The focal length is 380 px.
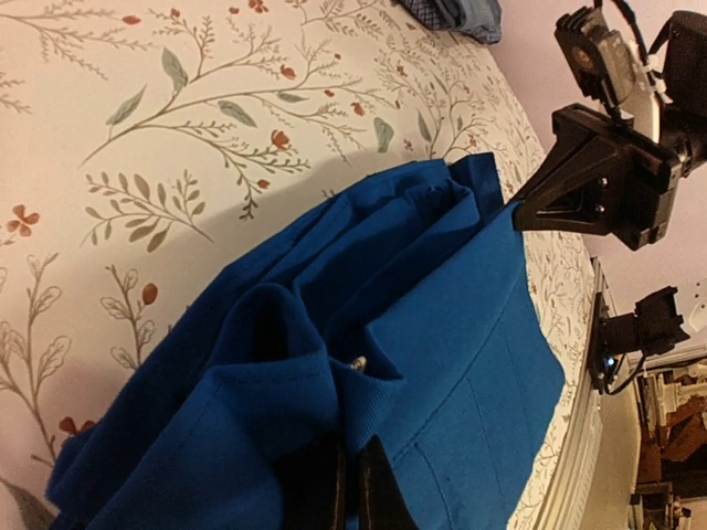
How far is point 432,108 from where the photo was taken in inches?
12.43

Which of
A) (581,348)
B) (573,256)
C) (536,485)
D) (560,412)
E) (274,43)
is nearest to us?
(274,43)

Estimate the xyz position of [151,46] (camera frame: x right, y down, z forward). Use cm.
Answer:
(-9.7, -10.5, 14.7)

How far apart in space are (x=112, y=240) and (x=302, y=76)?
152 millimetres

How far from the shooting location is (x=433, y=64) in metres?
0.355

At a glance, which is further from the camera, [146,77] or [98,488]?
[146,77]

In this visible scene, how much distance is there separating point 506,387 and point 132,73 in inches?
9.49

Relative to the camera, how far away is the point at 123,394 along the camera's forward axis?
0.332 feet

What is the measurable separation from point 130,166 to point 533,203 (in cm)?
20.8

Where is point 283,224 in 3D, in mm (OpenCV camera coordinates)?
(-31, -16, 173)

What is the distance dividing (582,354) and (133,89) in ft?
1.783

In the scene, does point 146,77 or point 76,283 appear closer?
point 76,283

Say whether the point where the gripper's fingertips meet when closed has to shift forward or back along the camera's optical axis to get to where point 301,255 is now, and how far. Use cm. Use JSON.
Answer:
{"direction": "forward", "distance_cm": 5.7}

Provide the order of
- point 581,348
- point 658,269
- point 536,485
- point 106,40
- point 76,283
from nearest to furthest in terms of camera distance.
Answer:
point 76,283, point 106,40, point 536,485, point 581,348, point 658,269

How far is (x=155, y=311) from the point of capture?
0.124 metres

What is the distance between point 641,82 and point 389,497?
226mm

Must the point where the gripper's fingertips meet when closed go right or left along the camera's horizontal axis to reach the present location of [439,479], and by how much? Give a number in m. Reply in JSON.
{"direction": "right", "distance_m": 0.034}

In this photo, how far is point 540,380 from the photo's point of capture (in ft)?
0.727

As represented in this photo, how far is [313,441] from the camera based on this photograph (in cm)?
8.4

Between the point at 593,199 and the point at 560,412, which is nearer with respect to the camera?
the point at 593,199

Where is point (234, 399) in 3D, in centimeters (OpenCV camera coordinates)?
(-2.9, 3.4, 8.6)

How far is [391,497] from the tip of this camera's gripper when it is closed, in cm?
3.1

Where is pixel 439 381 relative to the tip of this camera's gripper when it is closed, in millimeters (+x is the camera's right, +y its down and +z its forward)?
(32, -8, 35)

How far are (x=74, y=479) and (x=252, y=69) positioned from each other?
20.4 cm

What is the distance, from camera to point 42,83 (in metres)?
0.108

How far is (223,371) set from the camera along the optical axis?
0.086 metres

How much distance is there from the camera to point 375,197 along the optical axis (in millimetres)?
187
